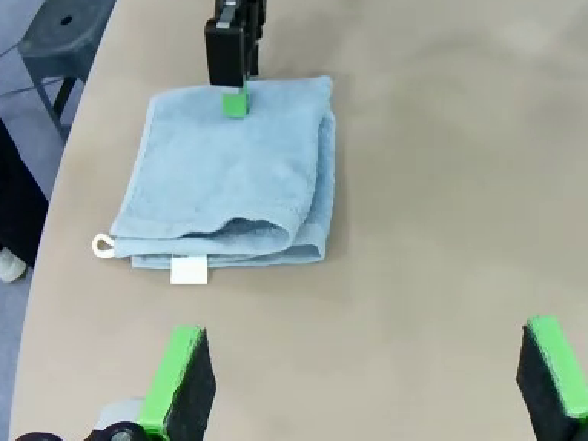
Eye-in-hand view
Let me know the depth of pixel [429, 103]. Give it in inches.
19.1 inches
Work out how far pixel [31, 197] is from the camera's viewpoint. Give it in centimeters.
111.3 centimeters
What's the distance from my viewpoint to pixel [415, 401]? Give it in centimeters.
37.2 centimeters
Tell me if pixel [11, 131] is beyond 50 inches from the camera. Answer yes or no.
Yes
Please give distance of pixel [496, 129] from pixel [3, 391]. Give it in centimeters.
145.7 centimeters
